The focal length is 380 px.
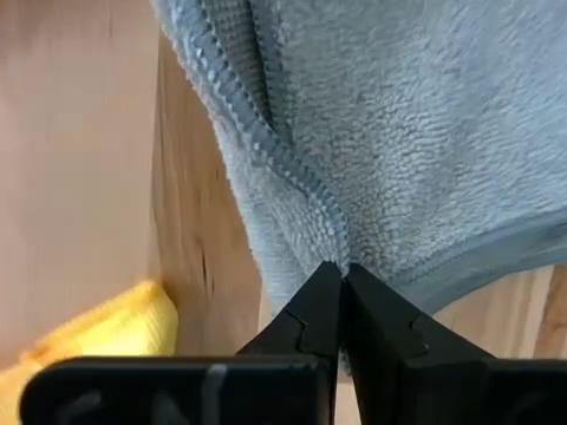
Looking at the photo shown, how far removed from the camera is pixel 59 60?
5.24 inches

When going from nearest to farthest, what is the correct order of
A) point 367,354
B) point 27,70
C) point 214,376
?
point 214,376
point 367,354
point 27,70

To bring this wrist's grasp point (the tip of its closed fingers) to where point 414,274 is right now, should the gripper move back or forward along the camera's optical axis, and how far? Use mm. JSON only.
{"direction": "forward", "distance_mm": 40}

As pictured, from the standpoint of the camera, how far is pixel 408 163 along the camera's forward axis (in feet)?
0.466

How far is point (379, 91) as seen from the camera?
13.8 cm

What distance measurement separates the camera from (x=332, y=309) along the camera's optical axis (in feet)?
0.244

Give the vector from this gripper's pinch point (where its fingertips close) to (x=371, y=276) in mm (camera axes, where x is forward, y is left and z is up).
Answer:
(-16, -3, 4)

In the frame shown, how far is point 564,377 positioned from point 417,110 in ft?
0.399

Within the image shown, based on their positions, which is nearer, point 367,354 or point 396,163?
point 367,354

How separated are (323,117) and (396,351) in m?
0.097

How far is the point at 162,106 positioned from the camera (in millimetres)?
139

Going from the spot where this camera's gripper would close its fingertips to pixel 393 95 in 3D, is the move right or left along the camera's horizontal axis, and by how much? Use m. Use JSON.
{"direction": "right", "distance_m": 0.022}

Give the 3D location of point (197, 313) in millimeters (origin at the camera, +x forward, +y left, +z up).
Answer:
(154, 34, -40)

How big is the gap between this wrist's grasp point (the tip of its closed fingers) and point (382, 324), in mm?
40

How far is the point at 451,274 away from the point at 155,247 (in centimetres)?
11.8

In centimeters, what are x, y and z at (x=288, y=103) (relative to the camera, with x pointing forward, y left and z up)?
(13.5, -0.2, 3.8)

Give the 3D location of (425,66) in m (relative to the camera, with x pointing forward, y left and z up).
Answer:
(0.137, -0.053, 0.054)

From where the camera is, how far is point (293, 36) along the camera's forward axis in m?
0.131

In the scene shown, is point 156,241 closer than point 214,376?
No

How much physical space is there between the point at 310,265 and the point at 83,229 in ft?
0.276

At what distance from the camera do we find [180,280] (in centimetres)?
15.1

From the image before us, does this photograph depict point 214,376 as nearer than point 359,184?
Yes

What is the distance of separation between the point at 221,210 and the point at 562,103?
0.143 metres

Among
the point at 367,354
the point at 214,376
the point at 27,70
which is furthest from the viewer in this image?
the point at 27,70

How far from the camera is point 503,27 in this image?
5.49 inches

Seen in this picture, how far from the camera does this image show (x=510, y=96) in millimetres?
144

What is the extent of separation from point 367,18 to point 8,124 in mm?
128
